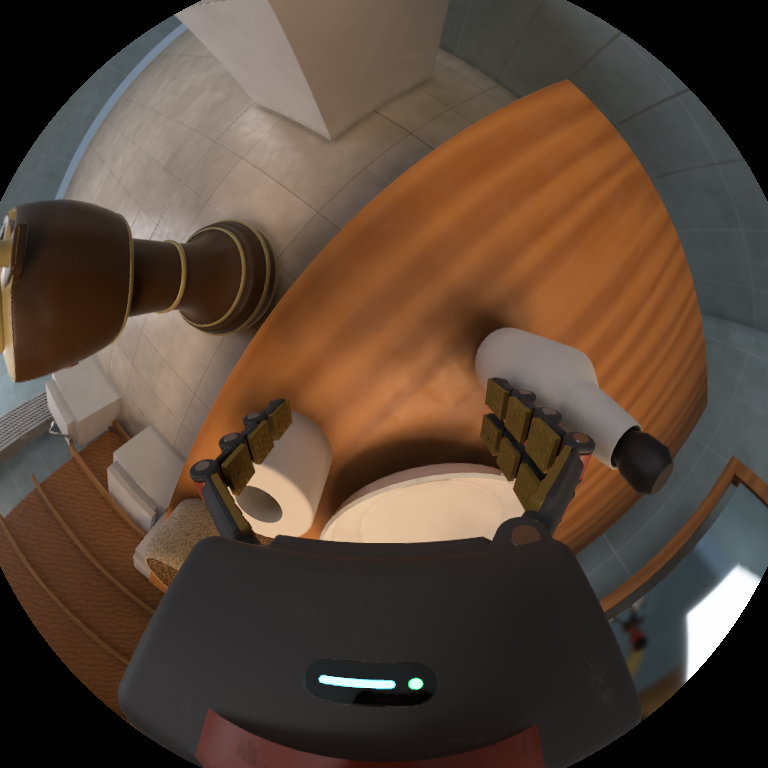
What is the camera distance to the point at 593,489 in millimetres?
309

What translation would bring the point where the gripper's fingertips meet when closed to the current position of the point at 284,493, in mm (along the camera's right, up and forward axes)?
(-83, -72, 17)

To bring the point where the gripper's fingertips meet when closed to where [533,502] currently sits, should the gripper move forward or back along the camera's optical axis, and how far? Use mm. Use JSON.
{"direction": "back", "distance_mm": 110}

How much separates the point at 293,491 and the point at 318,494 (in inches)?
1.49

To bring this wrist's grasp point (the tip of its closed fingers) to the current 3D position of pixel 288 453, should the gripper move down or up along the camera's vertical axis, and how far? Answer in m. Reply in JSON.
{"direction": "down", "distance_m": 0.042}

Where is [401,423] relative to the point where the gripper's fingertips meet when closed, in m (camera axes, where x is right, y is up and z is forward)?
(0.017, -0.024, 0.099)

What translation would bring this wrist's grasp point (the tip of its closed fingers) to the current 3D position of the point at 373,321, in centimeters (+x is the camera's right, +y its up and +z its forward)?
(-1.2, 7.5, 6.5)

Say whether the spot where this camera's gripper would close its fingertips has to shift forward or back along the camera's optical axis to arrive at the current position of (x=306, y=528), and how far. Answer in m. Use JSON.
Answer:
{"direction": "forward", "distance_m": 0.032}

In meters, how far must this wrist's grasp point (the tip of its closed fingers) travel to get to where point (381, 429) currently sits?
0.107

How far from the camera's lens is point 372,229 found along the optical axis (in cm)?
20.4

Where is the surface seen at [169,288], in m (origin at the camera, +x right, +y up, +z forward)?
(-0.649, 0.289, 0.545)

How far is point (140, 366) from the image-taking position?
1178mm

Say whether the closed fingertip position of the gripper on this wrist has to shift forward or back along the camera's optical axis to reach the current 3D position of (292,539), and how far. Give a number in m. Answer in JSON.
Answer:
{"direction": "back", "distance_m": 0.117}

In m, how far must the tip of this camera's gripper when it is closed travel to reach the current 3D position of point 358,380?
0.091

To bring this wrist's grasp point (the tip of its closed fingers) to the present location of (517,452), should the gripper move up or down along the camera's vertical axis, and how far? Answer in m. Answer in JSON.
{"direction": "down", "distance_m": 0.019}

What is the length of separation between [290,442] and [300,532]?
3.42 inches

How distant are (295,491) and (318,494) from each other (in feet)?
0.123

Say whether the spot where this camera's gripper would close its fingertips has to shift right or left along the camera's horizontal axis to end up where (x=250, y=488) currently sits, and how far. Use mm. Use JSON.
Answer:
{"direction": "left", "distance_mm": 137}

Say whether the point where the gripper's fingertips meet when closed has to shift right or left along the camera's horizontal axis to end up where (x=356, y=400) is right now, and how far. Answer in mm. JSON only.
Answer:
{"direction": "left", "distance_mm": 30}

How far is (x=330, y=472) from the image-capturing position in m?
0.292
